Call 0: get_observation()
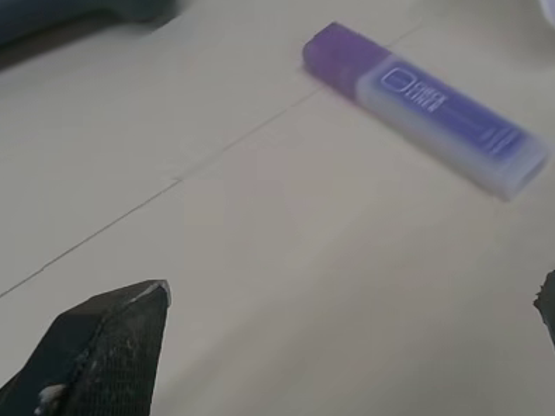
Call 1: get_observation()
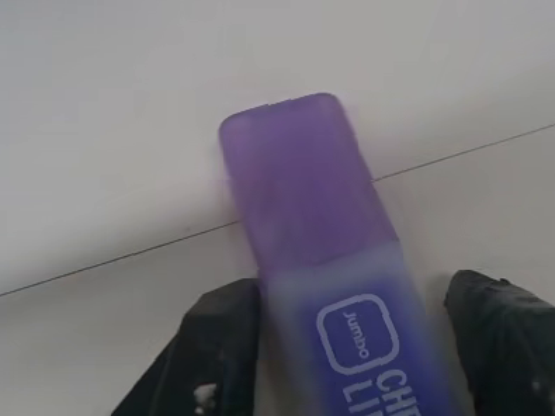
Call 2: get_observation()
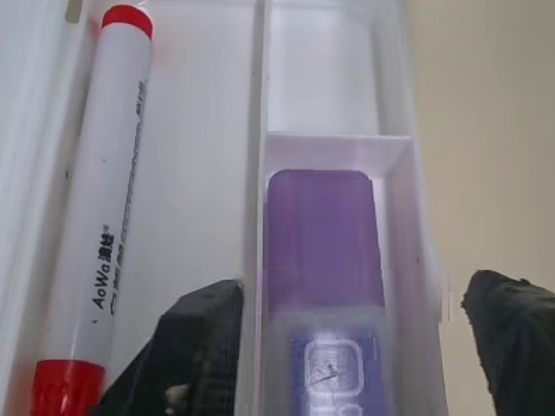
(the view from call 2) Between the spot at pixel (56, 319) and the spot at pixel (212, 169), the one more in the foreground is the spot at pixel (56, 319).
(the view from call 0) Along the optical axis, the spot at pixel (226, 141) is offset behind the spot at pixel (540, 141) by 4.0 cm.
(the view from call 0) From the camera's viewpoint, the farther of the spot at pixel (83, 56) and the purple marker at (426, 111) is the spot at pixel (83, 56).
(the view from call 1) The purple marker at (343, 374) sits 8.8 cm from the camera.
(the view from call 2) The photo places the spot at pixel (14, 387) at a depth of 11.1 cm.
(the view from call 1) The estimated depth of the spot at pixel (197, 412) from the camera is 6.5 cm.
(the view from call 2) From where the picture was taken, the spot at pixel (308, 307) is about 11.5 cm away.
